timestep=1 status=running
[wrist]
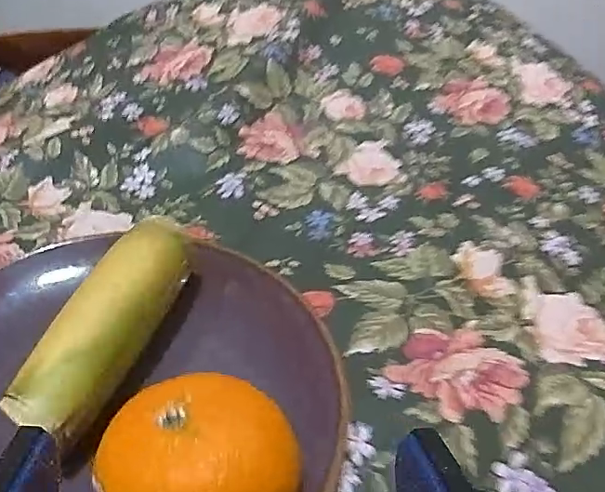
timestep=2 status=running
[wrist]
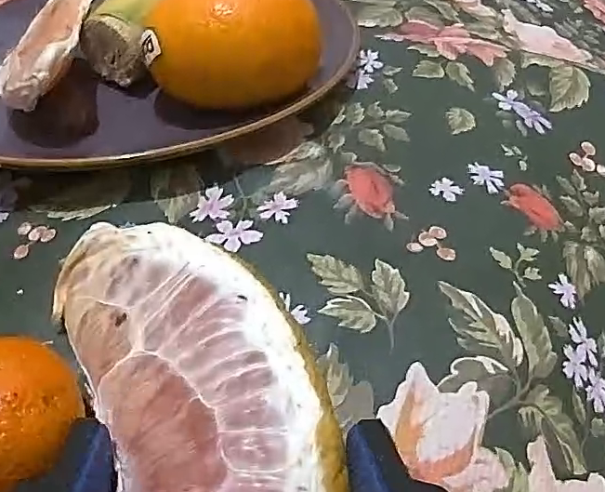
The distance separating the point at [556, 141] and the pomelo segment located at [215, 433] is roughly 193 mm.
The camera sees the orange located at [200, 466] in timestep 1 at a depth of 146 mm.
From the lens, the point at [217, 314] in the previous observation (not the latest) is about 244 mm away.
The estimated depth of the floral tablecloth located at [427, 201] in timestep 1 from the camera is 345 mm.
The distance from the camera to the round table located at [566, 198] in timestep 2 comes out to 206 mm.
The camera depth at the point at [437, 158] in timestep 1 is 389 mm.
